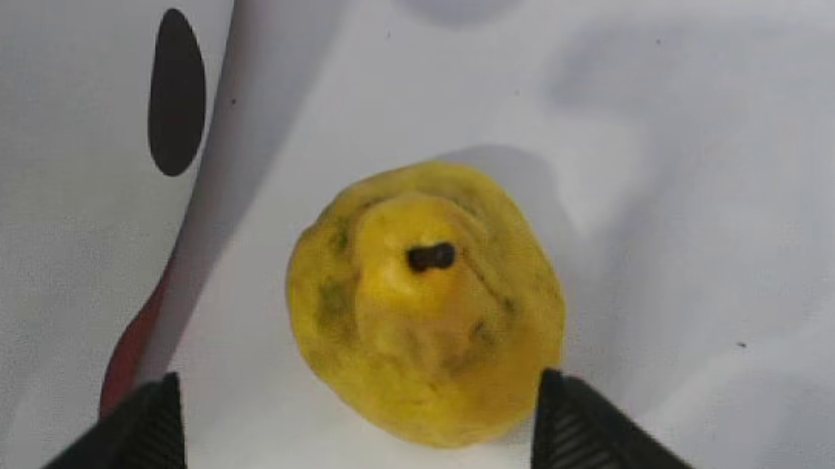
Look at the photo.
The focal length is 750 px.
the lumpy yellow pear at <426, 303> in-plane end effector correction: right: 1.4 cm; up: 0.7 cm
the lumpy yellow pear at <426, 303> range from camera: 14.4 cm
